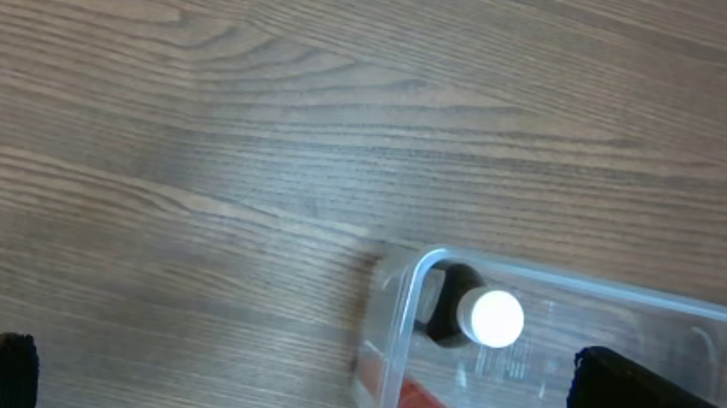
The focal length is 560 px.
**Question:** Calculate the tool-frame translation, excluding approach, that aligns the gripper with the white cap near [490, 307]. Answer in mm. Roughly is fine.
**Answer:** right: 99; down: 123

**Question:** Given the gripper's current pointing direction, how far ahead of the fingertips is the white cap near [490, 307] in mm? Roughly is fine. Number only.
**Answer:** 161

